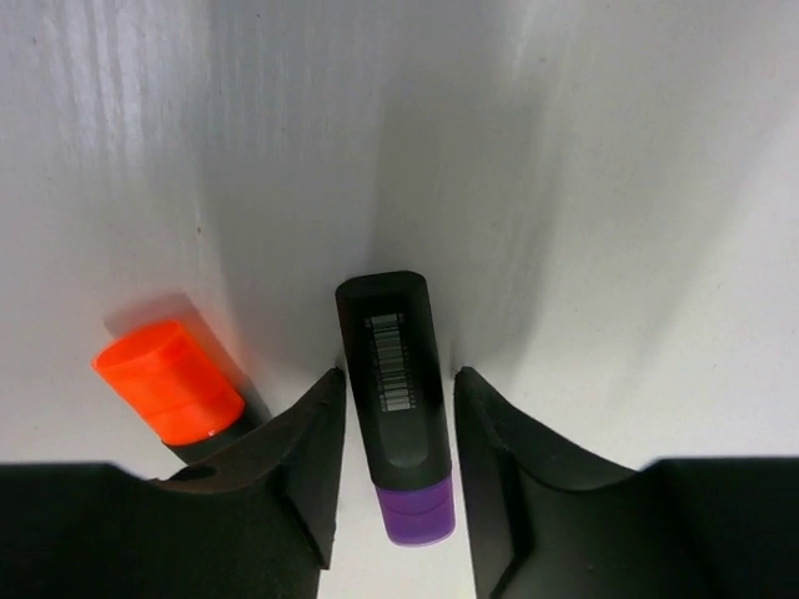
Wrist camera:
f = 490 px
Should the orange-capped highlighter at [156, 367] be moved right or left so that it lands in the horizontal middle of the photo?

right

Is the 0.06 m finger gap too small to fit the purple-capped black highlighter at [383, 308]? Answer yes or no.

No.

Horizontally in the photo, is the path from the orange-capped highlighter at [156, 367] to the purple-capped black highlighter at [383, 308] to the right or to the left?

right

